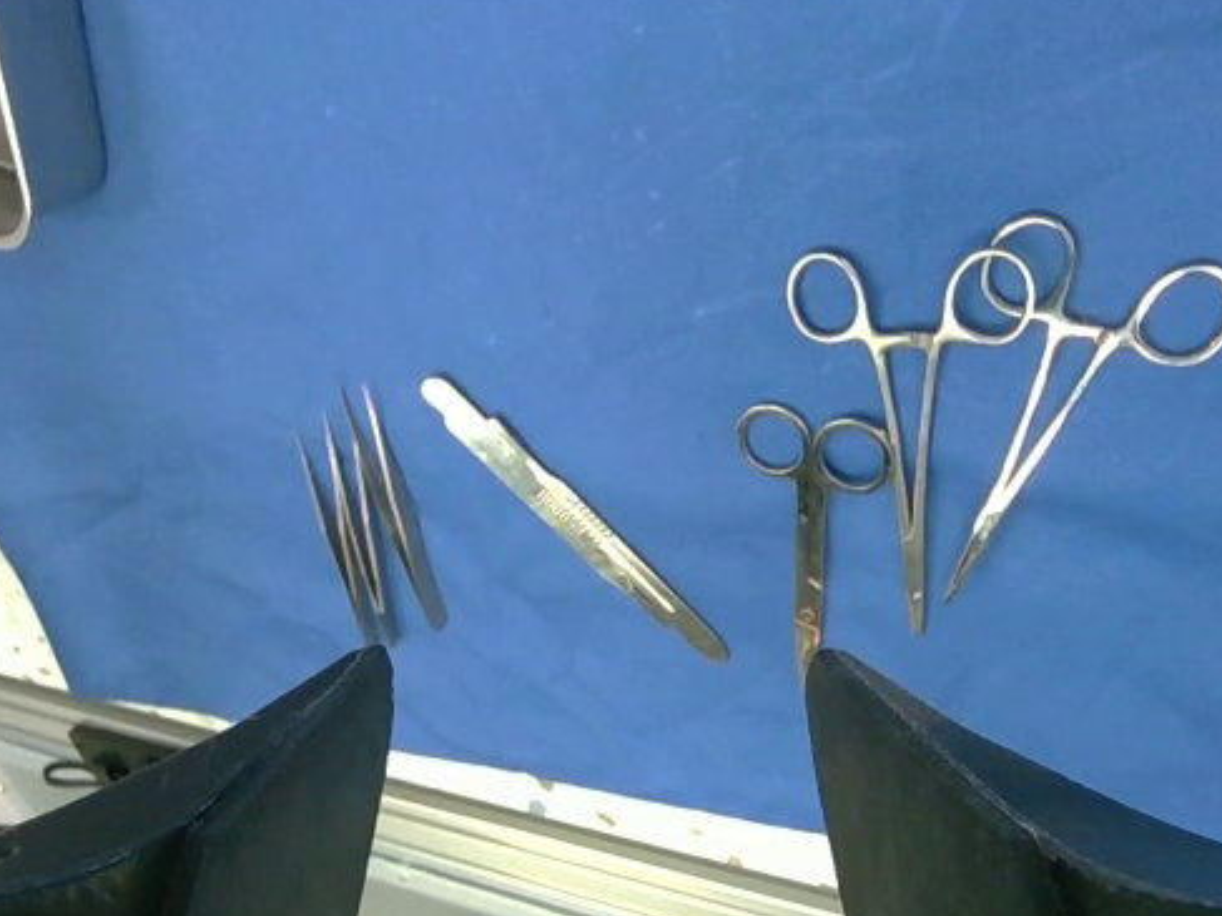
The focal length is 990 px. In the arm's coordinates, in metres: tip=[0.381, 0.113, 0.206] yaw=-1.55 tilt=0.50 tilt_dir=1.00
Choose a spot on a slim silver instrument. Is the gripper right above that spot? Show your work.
Slim silver instrument: at (555, 503)
Where the gripper would land: (865, 269)
Gap right in the picture: about -0.104 m
Gap up in the picture: about -0.109 m
Picture right, in the arm's axes = (cos(yaw), sin(yaw)) = (cos(-1.55), sin(-1.55)) = (0.021, -1.000)
Picture up, in the arm's axes = (-sin(yaw), cos(yaw)) = (1.000, 0.021)
Move = gap right * picture right + gap up * picture up = -0.104 * (0.021, -1.000) + (-0.109) * (1.000, 0.021) = (-0.111, 0.102) m
Target = tip + move = (0.381, 0.113) + (-0.111, 0.102) = (0.270, 0.215) m
Length of the move = sqrt((-0.111)^2 + 0.102^2) = 0.151 m
Lined up (within 0.02 m)? 0.151 >= 0.02, so no
